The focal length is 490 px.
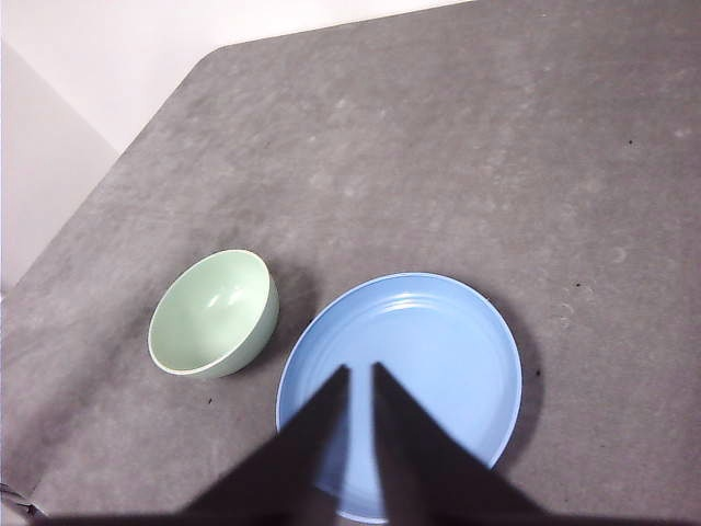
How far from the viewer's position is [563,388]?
35.3cm

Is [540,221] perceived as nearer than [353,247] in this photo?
Yes

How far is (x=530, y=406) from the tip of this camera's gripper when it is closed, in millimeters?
273

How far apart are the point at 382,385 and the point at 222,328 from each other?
1.444ft

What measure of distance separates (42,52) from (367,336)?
116.0cm

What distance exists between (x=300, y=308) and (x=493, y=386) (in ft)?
0.691

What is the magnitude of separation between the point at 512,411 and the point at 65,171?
4.596ft

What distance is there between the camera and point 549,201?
0.449 metres

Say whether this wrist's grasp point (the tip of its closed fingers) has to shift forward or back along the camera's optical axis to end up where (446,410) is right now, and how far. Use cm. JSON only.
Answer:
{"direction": "forward", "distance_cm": 25.2}

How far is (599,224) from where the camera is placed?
415 mm

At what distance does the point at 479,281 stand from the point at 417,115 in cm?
25.8

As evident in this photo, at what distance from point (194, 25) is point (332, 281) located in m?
0.706

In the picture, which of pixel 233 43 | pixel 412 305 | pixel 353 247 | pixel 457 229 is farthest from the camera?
pixel 233 43

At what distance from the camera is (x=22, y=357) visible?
2.088 feet

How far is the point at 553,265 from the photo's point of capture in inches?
16.17

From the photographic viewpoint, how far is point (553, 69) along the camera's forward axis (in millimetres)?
548

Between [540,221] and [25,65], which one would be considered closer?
[540,221]

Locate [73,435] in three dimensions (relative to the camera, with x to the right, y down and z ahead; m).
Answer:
(-0.299, 0.183, 0.520)

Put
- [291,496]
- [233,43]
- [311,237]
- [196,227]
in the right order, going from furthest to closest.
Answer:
[233,43] > [196,227] > [311,237] > [291,496]

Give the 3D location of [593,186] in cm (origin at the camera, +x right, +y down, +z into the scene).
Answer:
(20.7, -6.6, 43.9)

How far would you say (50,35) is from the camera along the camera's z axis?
1081 millimetres

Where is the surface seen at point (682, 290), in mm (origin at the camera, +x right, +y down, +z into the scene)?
(233, 21, 357)

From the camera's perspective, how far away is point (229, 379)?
0.481 metres

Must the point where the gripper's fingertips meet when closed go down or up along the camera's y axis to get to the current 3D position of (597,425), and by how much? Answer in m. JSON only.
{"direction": "down", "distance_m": 0.080}

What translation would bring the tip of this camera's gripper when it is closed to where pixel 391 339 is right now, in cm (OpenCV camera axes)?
(2.7, 3.8, 30.7)

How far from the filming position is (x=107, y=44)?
41.49 inches

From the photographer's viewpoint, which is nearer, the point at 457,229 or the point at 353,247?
the point at 457,229
